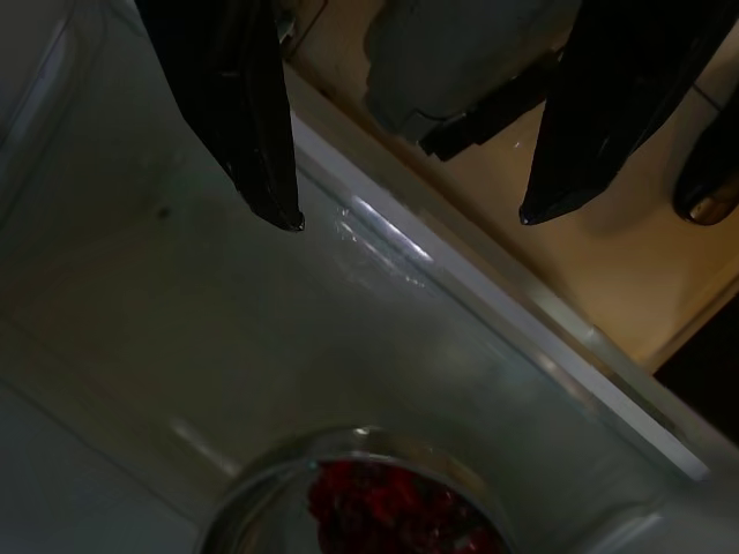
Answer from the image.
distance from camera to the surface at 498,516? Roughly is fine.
8 inches.

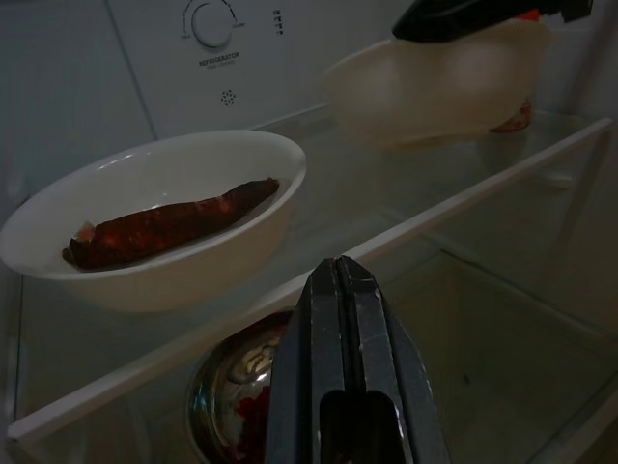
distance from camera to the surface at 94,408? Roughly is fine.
7 inches.

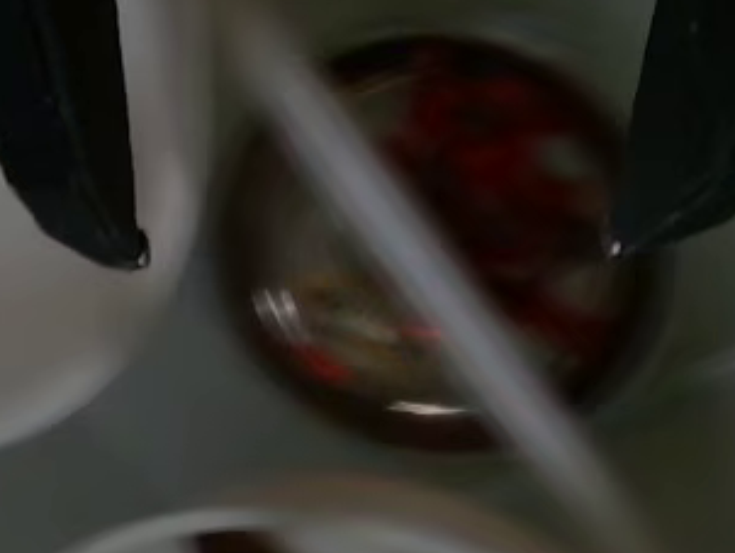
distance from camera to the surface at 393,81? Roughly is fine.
15 inches.

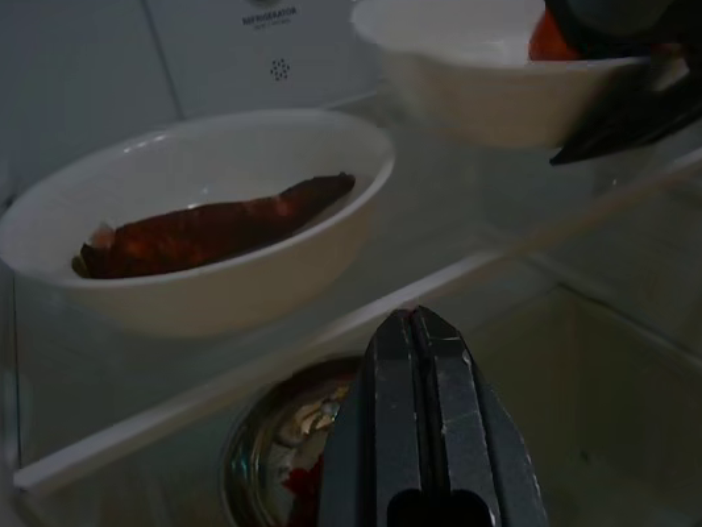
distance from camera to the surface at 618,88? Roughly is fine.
7 inches.

